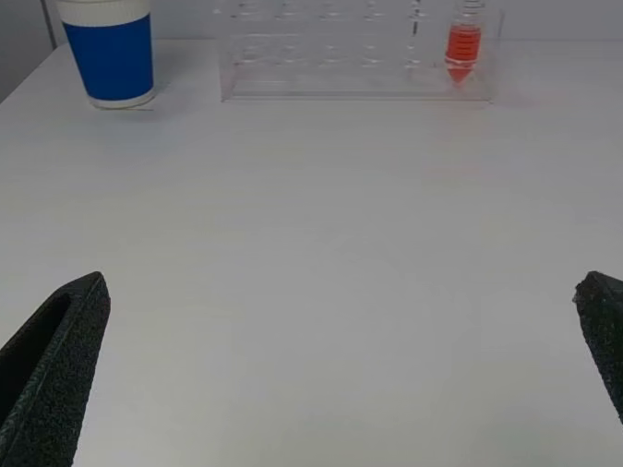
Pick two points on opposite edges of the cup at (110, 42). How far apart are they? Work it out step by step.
Physical span ≈ 6.6 cm
Opposite edges: (69, 44), (152, 40)
Span in pixels = √((152 − 69)² + (44 − 40)²) = 83 px
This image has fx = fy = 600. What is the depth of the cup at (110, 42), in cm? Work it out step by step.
Depth = focal length × physical span ÷ span in pixels = 600 × 6.6 ÷ 83 = 47.7 cm
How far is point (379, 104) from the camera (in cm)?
51.7
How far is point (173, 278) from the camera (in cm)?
33.5
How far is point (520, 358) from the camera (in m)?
0.287
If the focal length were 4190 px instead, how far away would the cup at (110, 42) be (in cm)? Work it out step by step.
Depth = focal length × physical span ÷ span in pixels = 4190 × 6.6 ÷ 83 = 333.2 cm
